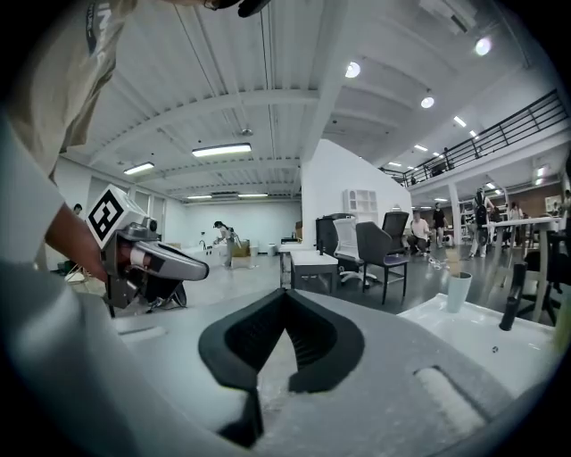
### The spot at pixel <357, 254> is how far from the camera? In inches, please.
About 57.0 inches.

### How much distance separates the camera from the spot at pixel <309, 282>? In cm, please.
Roughly 148.9 centimeters.

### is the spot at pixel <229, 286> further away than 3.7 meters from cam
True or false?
False.

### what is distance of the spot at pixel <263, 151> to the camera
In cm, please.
272.7 centimeters.

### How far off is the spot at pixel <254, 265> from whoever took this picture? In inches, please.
Looks like 156.2 inches.

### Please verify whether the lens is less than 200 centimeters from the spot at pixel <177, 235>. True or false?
False.

